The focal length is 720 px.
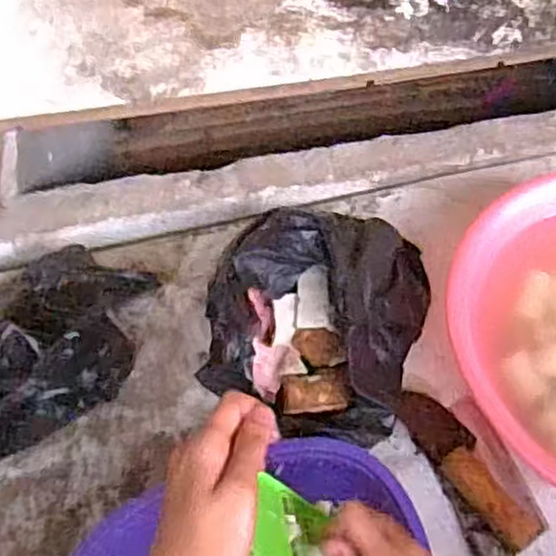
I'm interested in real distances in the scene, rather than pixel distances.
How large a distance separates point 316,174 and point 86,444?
436 millimetres

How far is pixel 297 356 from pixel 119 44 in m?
0.592

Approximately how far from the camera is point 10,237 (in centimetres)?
93.9

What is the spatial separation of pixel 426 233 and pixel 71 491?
0.494 metres

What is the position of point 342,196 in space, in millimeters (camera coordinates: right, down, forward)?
(87, -109, 944)

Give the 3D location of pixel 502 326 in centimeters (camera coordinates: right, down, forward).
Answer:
(24.5, 5.2, 76.7)

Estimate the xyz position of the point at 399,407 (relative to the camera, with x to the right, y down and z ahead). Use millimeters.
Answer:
(128, 134, 753)

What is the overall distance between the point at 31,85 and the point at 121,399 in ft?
1.623

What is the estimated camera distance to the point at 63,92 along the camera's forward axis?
40.20 inches

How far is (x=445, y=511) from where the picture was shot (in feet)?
2.296

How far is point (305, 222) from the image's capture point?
769mm

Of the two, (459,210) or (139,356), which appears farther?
(459,210)

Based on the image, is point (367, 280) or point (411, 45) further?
point (411, 45)

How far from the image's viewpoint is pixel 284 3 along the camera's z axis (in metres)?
1.137

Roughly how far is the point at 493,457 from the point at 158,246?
0.466 meters

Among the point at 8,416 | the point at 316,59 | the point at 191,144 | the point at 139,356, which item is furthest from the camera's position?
the point at 191,144

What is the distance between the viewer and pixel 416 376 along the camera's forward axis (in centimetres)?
77.3

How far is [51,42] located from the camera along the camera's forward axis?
3.544ft

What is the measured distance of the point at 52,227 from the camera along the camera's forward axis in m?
0.941

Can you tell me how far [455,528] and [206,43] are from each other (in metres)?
0.761

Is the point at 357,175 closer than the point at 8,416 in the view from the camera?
No

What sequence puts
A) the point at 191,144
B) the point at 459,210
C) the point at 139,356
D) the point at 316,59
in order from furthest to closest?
the point at 191,144
the point at 316,59
the point at 459,210
the point at 139,356

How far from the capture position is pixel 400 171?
0.956m
